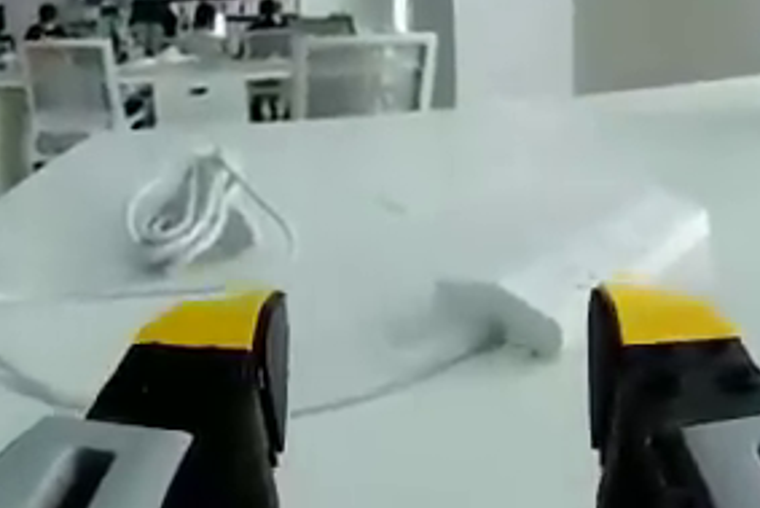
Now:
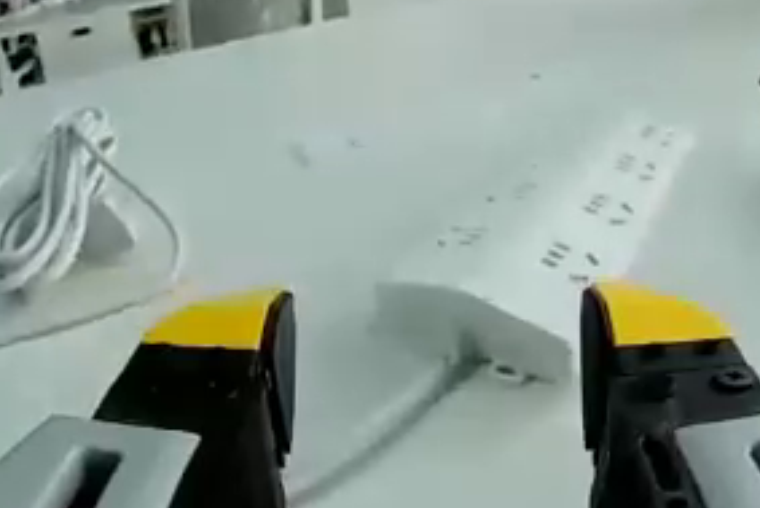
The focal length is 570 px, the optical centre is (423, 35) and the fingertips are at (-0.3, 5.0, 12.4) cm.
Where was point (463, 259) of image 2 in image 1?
[505, 267]
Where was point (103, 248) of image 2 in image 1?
[231, 243]
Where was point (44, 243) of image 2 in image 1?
[189, 230]
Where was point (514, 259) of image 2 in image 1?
[542, 271]
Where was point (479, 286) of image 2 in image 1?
[512, 281]
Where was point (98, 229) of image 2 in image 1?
[231, 228]
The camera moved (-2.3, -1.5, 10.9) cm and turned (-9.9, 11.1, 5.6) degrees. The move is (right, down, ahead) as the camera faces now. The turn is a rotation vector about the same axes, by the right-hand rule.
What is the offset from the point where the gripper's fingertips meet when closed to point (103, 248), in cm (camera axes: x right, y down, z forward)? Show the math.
Match in image 1: (231, 243)
Lens distortion: too large to triangulate
Depth by eye ≈ 28.2 cm
Right of the camera ≈ -19.0 cm
Down from the camera ≈ 12.6 cm
From the fingertips = (right, down, depth) − fingertips = (-19.0, 12.6, 28.2) − (-0.3, 5.0, 12.4) = (-18.7, 7.6, 15.8) cm
If I closed now, would that point be between the fingertips? no
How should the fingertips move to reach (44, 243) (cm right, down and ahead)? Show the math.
Match in image 1: (189, 230)
Lens distortion: too large to triangulate
Depth by eye ≈ 24.7 cm
Right of the camera ≈ -20.9 cm
Down from the camera ≈ 11.4 cm
From the fingertips = (right, down, depth) − fingertips = (-20.9, 11.4, 24.7) − (-0.3, 5.0, 12.4) = (-20.6, 6.4, 12.3) cm
If I closed now, would that point be between the fingertips? no
